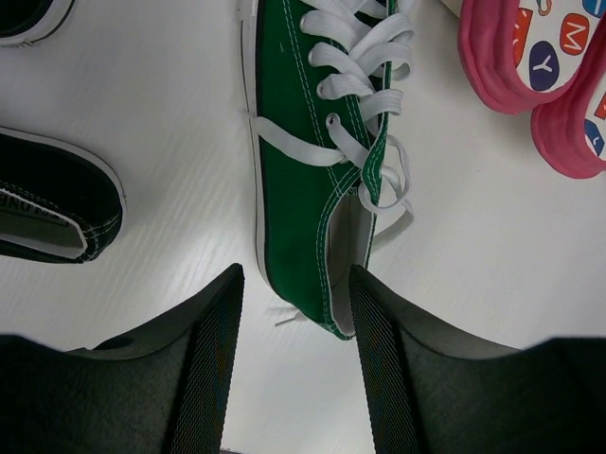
Side of the gripper the black sneaker located at (62, 196) is on (as seen in the image): left
If the black sneaker located at (62, 196) were picked up and set down at the green sneaker located at (323, 61), it would have traveled across the image to the right.
In image terms, the vertical direction the black sneaker located at (62, 196) must move to reach the green sneaker located at (323, 61) is up.
